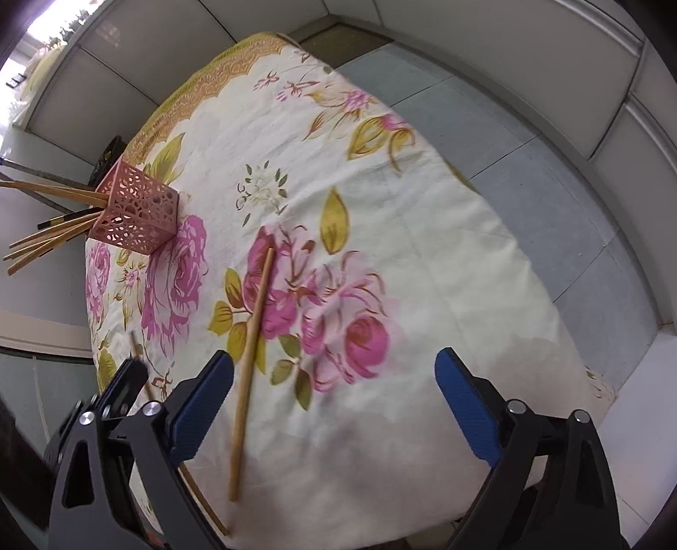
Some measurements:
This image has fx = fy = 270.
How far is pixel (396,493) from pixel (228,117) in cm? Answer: approx 44.3 centimetres
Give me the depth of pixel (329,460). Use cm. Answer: It's 15.6 centimetres away.
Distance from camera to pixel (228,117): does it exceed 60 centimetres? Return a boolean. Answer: False
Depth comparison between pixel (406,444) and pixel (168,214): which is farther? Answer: Pixel (168,214), it's more distant.
